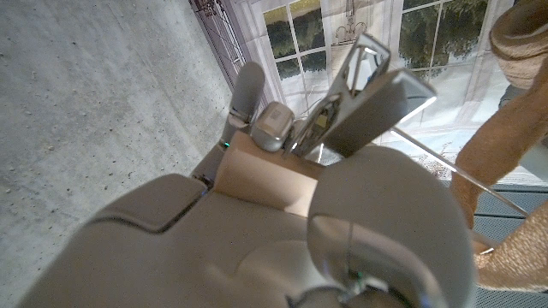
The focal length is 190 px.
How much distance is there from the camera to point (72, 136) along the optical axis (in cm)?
37.9

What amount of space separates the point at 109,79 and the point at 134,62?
0.086m

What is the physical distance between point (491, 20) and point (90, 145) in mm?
895

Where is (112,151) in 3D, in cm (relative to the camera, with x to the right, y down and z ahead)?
(-38.7, -2.1, 44.7)

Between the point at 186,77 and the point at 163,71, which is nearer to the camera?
the point at 163,71

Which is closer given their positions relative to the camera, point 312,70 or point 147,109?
point 147,109

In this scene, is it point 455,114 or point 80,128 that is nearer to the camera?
point 80,128

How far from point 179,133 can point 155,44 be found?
24.3 cm

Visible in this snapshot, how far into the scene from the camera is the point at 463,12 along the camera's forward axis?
1.384 ft

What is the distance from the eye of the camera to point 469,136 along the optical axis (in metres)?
0.576

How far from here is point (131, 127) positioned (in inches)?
19.15

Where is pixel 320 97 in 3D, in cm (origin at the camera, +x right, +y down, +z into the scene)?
(15.2, -20.7, 67.1)

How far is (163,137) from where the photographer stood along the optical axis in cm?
57.8

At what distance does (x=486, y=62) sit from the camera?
1.441 feet

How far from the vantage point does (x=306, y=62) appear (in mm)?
619

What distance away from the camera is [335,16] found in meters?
0.512

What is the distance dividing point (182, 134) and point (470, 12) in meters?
0.809

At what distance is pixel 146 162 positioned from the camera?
1.722ft

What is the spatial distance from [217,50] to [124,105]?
0.323 m

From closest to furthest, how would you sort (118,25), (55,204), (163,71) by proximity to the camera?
(55,204), (118,25), (163,71)

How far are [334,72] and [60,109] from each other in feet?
2.165

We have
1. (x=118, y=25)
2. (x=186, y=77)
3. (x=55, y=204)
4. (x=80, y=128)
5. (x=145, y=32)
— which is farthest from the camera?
(x=186, y=77)

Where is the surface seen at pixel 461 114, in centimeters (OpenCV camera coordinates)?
(50.3, -11.7, 51.9)
